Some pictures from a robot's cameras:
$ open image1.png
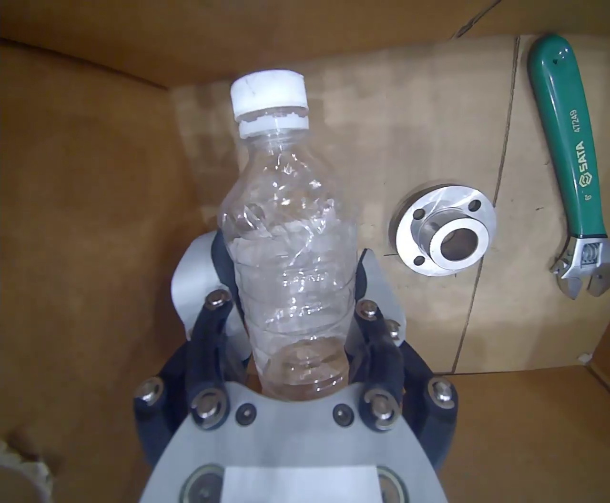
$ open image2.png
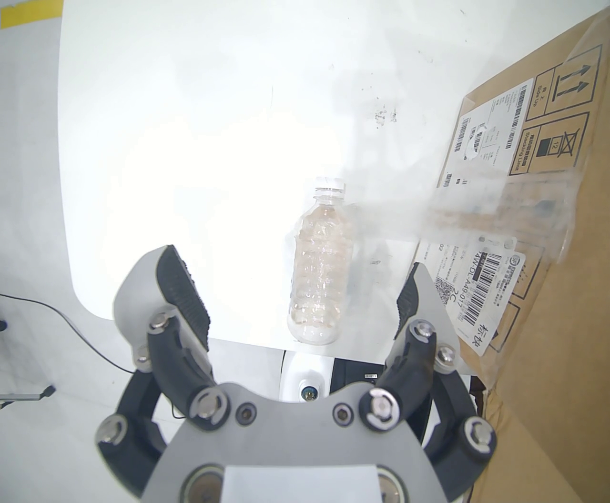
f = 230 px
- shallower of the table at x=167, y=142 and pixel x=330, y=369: The table at x=167, y=142
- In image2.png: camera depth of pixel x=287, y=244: 288 mm
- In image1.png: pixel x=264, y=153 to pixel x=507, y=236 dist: 151 mm
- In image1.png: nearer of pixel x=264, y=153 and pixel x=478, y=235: Pixel x=264, y=153
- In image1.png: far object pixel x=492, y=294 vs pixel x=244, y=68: Pixel x=492, y=294
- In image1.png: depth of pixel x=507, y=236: 132 mm
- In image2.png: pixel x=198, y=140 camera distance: 263 mm
